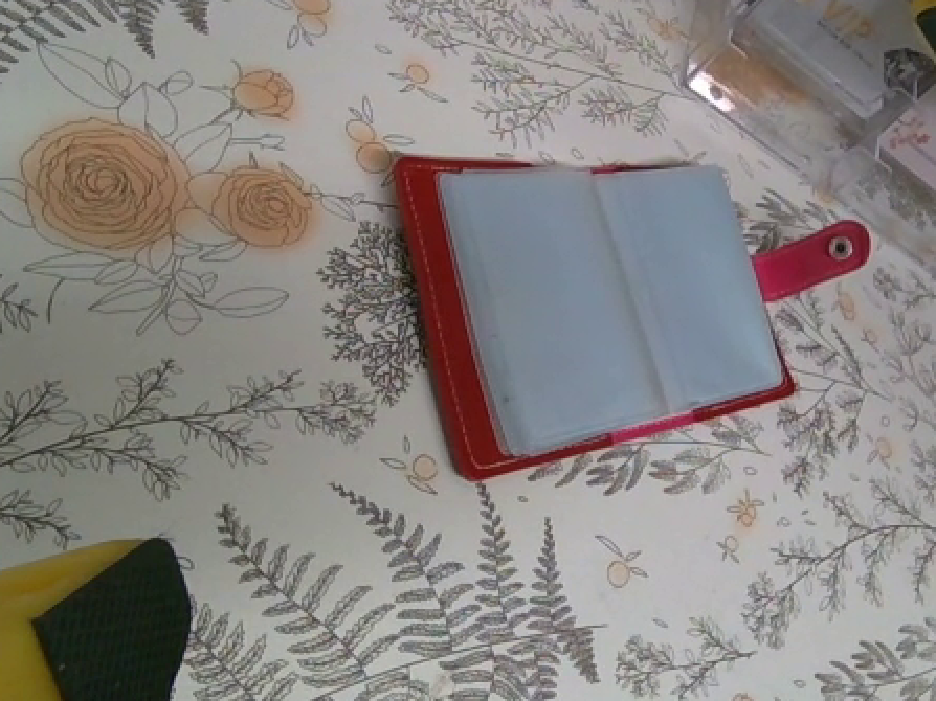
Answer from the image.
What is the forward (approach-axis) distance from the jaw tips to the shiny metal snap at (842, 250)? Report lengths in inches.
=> Roughly 9.5 in
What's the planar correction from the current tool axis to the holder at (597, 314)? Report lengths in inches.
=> Right 0.4 in / down 2.5 in
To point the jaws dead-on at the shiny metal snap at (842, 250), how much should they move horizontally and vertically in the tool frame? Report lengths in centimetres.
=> Right 11.4 cm / down 6.6 cm
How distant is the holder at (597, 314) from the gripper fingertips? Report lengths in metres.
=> Roughly 0.189 m
